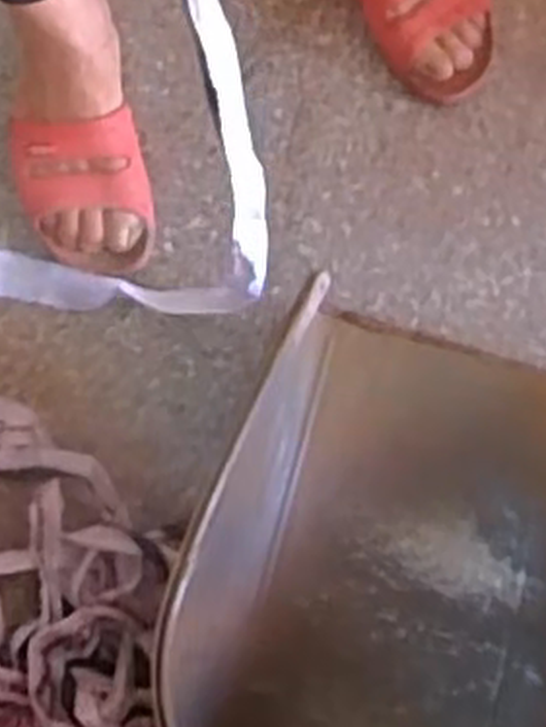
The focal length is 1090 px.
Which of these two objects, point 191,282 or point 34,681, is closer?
point 34,681

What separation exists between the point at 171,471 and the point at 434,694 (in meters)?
0.244

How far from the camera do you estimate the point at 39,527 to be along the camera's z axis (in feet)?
2.573

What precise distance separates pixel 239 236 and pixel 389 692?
353 millimetres

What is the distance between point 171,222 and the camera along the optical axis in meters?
0.846

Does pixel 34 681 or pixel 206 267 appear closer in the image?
pixel 34 681

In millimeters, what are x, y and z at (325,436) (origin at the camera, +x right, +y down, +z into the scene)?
(38, 52, 807)

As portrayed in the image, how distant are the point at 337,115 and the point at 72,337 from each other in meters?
0.272

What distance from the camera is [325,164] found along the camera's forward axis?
854 millimetres

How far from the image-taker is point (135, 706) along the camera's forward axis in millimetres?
758

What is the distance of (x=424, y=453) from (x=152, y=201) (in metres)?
0.284

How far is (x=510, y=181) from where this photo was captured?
857mm

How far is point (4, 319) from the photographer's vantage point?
2.708ft

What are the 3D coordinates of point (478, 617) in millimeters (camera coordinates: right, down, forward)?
(148, 181, 814)

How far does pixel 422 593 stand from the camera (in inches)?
32.11

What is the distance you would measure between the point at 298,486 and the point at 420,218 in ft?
0.757

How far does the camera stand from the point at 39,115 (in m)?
0.789

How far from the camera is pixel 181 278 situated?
32.81 inches

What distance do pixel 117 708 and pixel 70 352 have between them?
0.255 metres

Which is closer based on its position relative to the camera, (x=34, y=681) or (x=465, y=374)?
(x=34, y=681)

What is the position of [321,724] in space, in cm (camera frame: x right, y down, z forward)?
(3.3, 24.7, 78.7)
